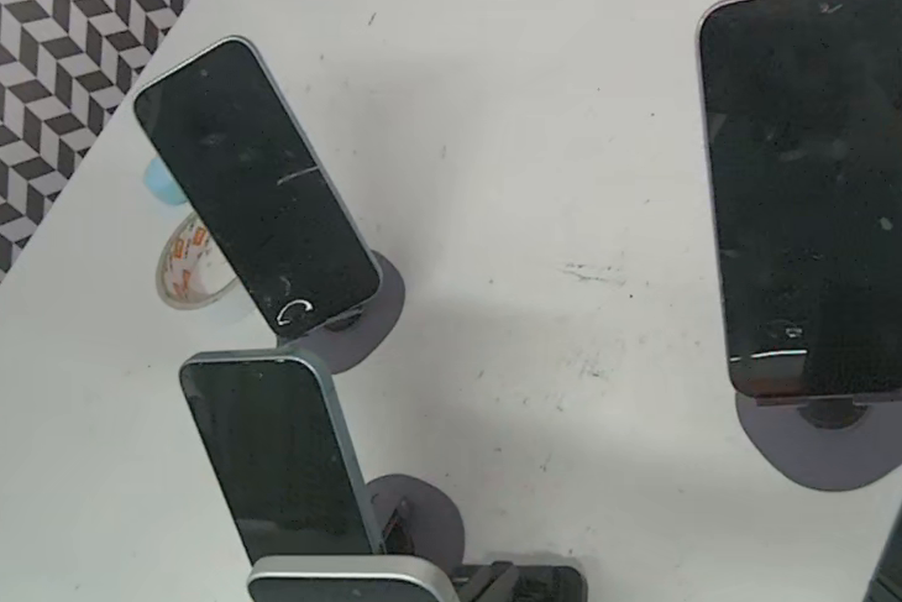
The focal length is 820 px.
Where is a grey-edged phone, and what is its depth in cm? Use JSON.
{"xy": [213, 113], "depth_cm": 41.7}
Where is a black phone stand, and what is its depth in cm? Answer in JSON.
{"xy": [830, 443], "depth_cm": 37.5}
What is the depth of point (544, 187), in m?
0.516
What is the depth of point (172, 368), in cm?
56.4
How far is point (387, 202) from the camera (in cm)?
56.5
